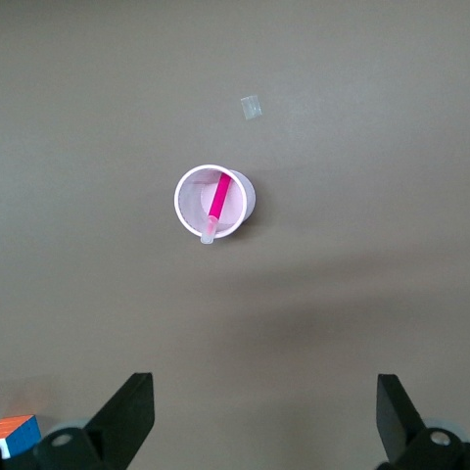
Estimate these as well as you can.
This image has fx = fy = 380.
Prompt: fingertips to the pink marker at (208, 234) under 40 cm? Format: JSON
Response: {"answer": true}

